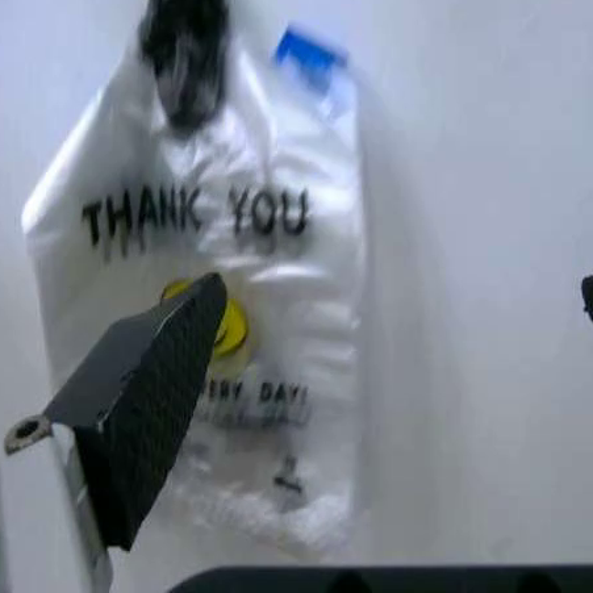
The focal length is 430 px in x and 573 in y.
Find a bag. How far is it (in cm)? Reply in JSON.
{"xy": [211, 159], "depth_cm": 40.9}
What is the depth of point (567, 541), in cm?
48.6
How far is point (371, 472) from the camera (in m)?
0.49
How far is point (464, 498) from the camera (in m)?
0.49
